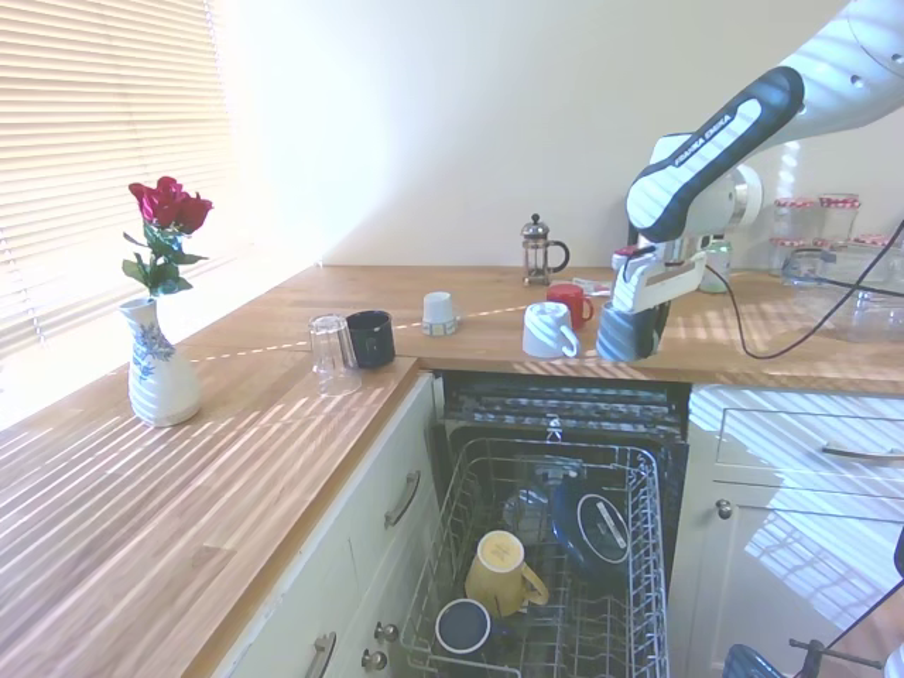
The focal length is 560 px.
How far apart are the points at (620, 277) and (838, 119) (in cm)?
33.8
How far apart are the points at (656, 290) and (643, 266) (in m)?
0.061
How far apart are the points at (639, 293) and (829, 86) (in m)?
0.358
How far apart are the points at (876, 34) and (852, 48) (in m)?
0.028
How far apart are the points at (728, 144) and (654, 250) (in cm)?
24.9
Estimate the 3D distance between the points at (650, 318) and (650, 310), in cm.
1.7
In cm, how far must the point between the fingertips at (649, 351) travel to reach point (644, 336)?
3.1
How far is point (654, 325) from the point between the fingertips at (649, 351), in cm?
5.7
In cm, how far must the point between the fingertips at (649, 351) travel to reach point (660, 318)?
6.4
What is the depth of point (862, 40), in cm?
49.4
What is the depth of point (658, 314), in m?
0.907
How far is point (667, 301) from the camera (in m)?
0.911
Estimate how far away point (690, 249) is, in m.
0.838
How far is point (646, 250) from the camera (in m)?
0.837
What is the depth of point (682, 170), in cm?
66.0
